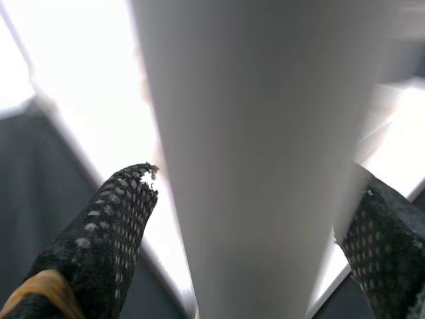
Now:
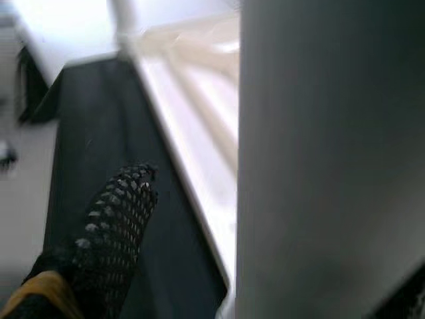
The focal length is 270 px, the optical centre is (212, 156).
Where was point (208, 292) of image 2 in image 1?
out of view
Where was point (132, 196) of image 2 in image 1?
on the gripper
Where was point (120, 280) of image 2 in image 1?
on the gripper
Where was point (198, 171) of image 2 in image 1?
hidden
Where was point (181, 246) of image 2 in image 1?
hidden
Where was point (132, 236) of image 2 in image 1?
on the gripper
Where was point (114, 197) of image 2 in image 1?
on the gripper
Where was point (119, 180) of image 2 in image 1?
on the gripper
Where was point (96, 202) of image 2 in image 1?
on the gripper
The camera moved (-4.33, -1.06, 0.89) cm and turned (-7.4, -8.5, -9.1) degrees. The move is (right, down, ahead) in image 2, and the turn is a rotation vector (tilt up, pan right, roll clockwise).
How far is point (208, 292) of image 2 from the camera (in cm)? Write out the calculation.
In image 1: out of view, so can't triangulate
Estimated depth ≈ 17.8 cm
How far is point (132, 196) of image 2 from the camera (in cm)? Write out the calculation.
In image 1: it moves with the camera, so can't triangulate
Estimated depth ≈ 7.8 cm
